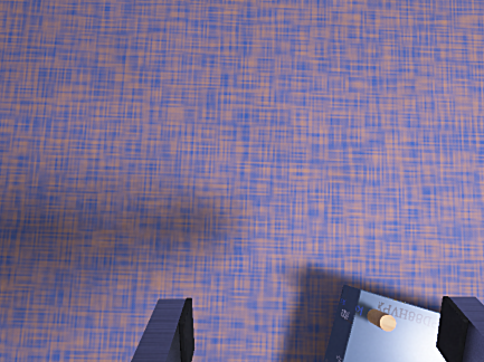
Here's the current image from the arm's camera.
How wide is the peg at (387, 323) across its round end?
0.8 centimeters
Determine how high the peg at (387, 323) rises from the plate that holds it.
2.5 centimeters
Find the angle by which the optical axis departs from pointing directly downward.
11 deg
